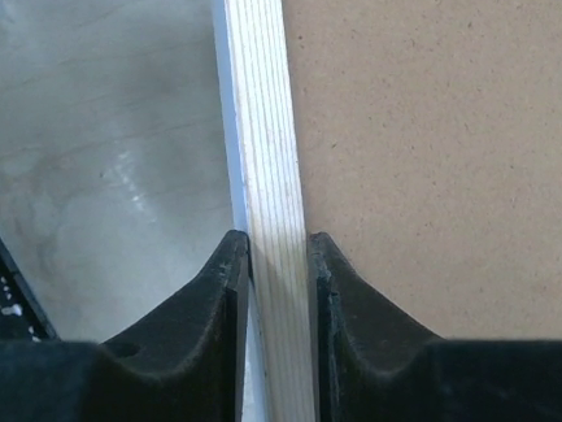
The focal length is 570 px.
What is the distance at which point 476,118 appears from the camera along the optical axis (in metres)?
0.168

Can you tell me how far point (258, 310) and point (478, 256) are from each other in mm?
70

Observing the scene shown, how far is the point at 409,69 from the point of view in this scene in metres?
0.162

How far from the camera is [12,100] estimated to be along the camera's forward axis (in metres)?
0.299

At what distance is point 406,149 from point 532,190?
0.044 meters

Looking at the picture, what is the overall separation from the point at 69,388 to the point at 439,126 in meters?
0.147

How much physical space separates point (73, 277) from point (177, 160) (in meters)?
0.085

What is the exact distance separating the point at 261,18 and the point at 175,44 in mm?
156

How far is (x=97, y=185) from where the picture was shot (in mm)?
297

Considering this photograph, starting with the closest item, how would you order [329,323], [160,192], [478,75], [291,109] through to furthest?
[329,323], [291,109], [478,75], [160,192]

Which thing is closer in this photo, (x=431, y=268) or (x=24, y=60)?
(x=431, y=268)

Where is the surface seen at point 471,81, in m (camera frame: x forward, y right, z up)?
(0.167, 0.057, 0.039)

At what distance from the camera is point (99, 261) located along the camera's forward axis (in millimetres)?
300

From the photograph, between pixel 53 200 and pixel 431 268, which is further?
pixel 53 200

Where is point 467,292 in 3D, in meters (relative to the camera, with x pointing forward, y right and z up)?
(0.173, 0.057, -0.025)

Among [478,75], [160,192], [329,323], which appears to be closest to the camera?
[329,323]

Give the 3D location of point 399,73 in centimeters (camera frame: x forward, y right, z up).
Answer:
(16.1, 3.4, 4.0)

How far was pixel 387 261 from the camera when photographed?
16.6 centimetres

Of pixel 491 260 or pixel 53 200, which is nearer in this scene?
pixel 491 260

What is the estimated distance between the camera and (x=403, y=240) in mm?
166

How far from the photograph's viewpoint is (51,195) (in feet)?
0.987

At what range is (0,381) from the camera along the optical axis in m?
0.033
